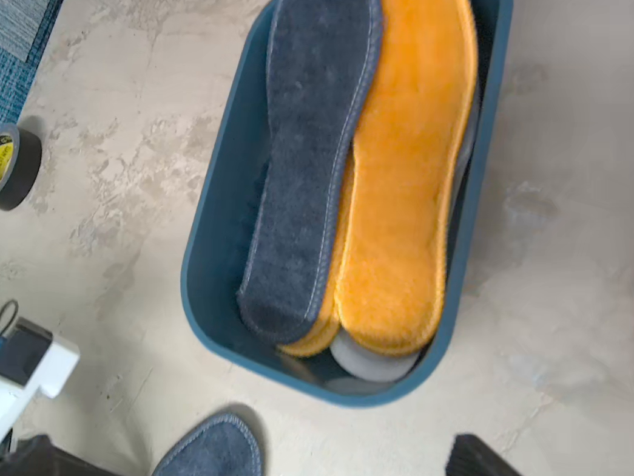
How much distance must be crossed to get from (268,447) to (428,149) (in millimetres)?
209

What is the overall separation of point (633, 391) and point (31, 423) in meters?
0.471

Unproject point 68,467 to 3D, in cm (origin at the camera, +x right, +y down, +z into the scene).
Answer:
(-17.2, 14.8, 26.0)

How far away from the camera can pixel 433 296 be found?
0.793 ft

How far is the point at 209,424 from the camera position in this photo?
0.971 feet

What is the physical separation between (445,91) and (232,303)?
7.22 inches

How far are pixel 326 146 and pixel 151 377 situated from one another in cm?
22.8

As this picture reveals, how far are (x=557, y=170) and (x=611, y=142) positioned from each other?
0.028 metres

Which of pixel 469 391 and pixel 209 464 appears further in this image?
pixel 209 464

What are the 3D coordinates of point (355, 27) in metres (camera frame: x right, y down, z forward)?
(0.022, -0.122, 0.259)

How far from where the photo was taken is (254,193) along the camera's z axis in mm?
309

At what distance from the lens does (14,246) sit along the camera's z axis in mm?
461

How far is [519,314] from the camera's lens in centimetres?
24.6

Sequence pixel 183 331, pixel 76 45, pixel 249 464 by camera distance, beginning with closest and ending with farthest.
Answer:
1. pixel 249 464
2. pixel 183 331
3. pixel 76 45

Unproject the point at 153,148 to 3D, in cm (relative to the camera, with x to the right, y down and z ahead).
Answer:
(-17.1, -8.6, 40.0)

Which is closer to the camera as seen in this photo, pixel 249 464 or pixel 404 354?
pixel 404 354

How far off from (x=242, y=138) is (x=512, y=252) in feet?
0.606

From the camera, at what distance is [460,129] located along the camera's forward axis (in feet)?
0.817

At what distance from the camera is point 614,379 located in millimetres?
225

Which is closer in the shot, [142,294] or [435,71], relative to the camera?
[435,71]

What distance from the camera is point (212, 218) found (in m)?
0.274

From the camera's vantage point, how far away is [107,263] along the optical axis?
15.15 inches

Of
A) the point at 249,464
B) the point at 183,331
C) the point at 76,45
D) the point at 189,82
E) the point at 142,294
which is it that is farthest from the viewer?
the point at 76,45
